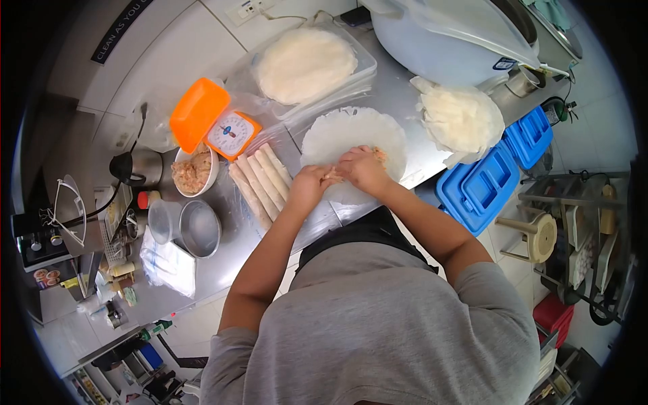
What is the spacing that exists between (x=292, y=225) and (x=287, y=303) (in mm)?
193

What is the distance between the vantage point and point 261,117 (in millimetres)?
494

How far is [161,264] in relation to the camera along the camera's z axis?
0.579 meters

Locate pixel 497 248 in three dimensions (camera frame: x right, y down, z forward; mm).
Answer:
(1321, 316, 1172)

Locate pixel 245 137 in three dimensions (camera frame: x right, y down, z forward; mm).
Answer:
(-218, -189, 502)

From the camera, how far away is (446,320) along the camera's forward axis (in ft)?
0.510

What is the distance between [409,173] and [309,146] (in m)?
0.251

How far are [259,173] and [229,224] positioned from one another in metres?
0.193

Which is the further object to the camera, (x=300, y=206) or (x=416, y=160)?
(x=416, y=160)

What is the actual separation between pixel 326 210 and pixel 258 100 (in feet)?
1.069

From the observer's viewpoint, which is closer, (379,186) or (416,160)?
(379,186)

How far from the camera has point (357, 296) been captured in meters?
0.209

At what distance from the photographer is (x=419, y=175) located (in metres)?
0.467

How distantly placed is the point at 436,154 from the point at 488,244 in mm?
1225

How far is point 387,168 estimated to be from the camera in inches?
18.42

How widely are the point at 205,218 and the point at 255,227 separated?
0.166 meters

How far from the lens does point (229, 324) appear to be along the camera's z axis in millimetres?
262

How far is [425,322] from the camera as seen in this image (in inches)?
6.32

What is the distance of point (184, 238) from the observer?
1.748ft

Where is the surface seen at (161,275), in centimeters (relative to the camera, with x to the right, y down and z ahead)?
(-65.1, 26.8, 58.9)
